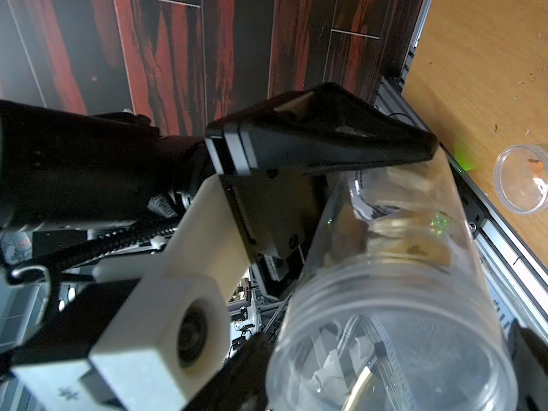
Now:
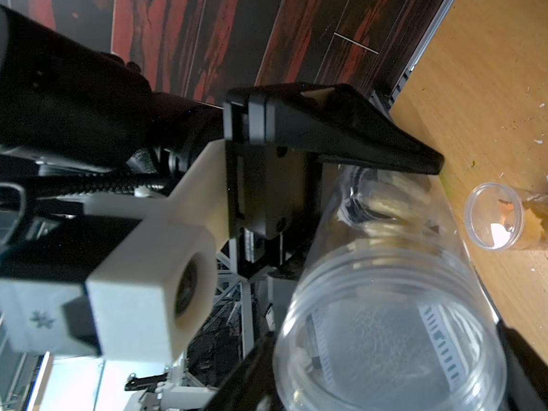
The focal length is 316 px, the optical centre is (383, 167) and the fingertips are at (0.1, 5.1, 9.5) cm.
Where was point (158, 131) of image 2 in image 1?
[165, 176]
